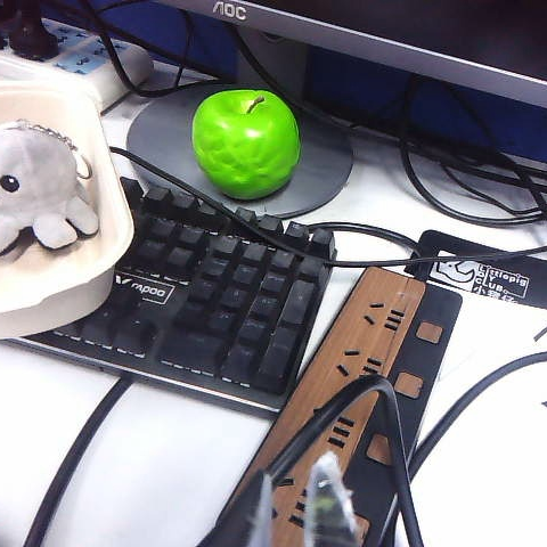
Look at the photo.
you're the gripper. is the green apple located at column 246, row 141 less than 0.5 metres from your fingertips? yes
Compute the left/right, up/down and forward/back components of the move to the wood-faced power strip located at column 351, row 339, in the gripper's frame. 0.013 metres right, 0.116 metres down, 0.183 metres forward
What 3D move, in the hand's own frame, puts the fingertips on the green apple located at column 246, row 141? 0.061 metres left, 0.030 metres down, 0.293 metres forward
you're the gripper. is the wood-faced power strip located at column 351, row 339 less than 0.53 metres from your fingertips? yes
